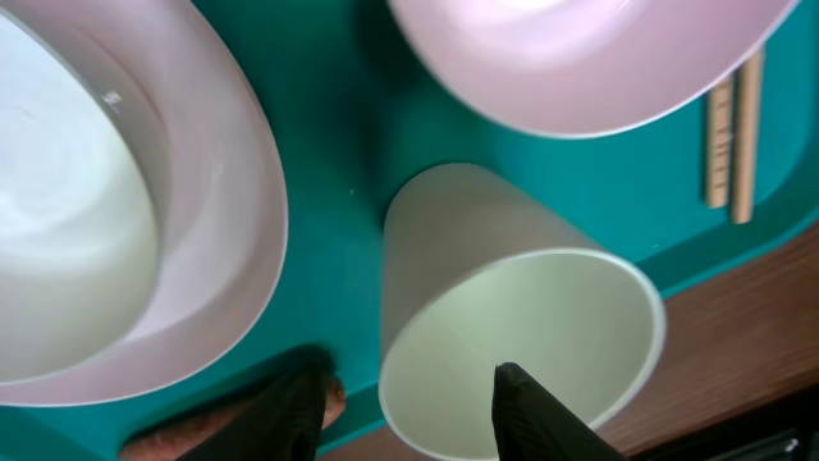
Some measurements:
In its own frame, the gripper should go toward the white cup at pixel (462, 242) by 1.5 cm to the right and 2.1 cm up.
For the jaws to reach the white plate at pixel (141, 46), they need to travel 8.2 cm to the left, 6.8 cm up and 6.9 cm forward.
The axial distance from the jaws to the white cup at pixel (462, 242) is 2.7 cm.
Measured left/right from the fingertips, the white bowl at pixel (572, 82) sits 5.4 cm to the right.
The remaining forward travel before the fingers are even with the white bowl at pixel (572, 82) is 7.4 cm.
